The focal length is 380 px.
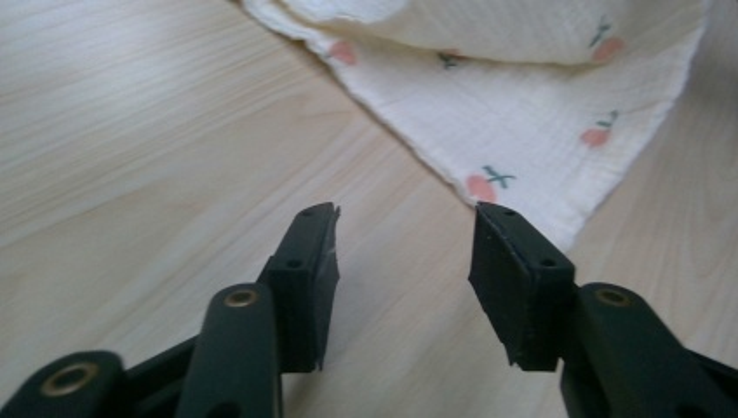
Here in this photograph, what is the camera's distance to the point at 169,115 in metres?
0.158

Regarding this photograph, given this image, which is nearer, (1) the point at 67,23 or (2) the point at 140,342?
(2) the point at 140,342

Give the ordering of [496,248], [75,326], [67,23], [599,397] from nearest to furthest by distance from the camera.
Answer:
[599,397]
[496,248]
[75,326]
[67,23]

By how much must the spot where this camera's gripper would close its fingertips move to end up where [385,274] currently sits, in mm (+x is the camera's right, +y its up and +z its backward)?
(-4, -17, -28)

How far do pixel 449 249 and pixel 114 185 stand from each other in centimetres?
12.9

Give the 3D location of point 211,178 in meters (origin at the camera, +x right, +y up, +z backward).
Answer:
(-0.062, 0.012, -0.147)

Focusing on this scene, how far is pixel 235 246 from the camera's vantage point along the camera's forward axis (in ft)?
0.443

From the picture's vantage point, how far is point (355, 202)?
15.5 cm

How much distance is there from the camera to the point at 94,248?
125 millimetres

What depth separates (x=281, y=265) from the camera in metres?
0.070

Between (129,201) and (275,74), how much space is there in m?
0.089

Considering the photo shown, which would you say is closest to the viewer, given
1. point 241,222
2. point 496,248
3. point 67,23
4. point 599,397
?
point 599,397

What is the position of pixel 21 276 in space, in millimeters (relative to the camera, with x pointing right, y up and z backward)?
(-108, -21, -116)

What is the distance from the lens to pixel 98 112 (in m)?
0.152

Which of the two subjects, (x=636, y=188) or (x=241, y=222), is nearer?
(x=241, y=222)

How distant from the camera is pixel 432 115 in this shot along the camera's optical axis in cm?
19.1

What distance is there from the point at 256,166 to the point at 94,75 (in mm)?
83

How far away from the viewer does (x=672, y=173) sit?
0.208 m

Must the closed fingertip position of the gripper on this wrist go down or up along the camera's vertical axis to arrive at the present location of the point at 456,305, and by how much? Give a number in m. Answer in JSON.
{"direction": "down", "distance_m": 0.028}

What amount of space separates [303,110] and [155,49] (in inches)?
2.99

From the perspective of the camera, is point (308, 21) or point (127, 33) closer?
point (127, 33)

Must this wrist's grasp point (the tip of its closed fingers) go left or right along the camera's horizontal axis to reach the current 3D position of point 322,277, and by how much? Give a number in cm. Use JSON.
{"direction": "left", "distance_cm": 1.9}

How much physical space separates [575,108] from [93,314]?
248 millimetres

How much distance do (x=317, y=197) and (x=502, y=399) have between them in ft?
0.323

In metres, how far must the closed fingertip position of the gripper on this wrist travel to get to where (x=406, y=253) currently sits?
0.036

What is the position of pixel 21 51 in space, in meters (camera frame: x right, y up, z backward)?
(-0.148, 0.067, -0.160)

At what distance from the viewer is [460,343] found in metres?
0.133
